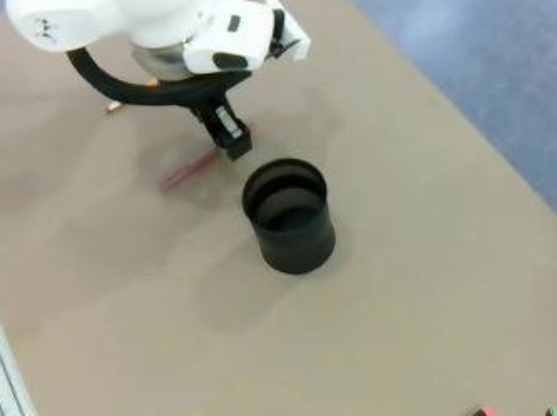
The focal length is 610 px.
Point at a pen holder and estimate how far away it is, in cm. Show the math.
Location: (286, 192)
Opposite edges: (279, 161), (297, 273)
Size in pixels = √((297 - 279)² + (273 - 161)²) = 113 px
Real size ≈ 11.8 cm
Distance = focal length · real size / size in pixels = 610 · 11.8 / 113 = 63.7 cm
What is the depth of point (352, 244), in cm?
65.1
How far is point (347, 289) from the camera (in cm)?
62.9
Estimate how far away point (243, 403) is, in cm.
58.2
